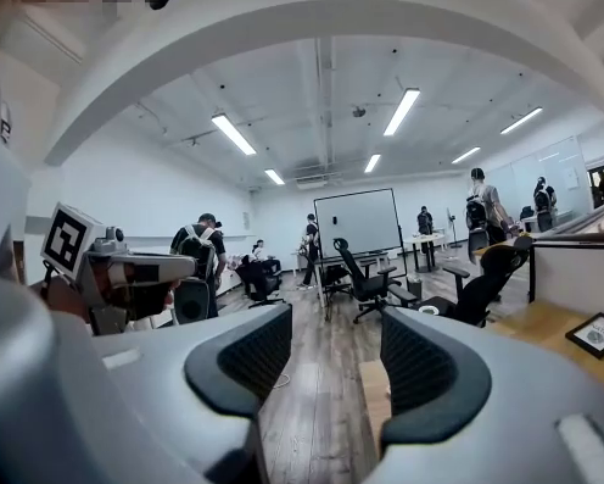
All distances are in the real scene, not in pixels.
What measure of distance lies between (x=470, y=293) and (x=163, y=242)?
4037 millimetres

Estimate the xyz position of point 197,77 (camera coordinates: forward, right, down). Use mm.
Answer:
(1912, -1615, -2266)

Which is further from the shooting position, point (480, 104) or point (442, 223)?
point (442, 223)

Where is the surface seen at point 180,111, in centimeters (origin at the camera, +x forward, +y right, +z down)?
(245.3, -215.8, -210.5)

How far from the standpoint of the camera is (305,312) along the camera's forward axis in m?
2.973

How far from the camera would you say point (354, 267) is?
2.112m

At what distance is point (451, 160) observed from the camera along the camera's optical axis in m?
4.711

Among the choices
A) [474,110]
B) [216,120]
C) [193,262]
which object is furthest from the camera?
[474,110]

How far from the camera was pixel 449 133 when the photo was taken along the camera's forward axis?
3.788 metres

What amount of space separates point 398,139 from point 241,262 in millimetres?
5168

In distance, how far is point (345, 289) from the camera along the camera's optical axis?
3512 millimetres

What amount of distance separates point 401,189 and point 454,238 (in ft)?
8.697

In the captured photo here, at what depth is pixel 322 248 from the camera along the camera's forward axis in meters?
2.744

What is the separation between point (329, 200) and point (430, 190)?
477.1cm

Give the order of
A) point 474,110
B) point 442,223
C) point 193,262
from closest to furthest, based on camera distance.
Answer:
point 193,262
point 474,110
point 442,223

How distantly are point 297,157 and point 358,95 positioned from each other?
101.91 inches

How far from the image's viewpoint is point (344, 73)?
222.6 centimetres

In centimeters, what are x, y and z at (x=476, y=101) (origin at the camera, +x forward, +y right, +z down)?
(234.1, 398.8, -323.1)

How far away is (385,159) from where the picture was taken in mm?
5318

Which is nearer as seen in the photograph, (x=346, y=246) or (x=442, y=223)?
(x=346, y=246)

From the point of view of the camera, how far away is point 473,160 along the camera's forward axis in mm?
4379

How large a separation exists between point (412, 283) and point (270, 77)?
12.385 feet
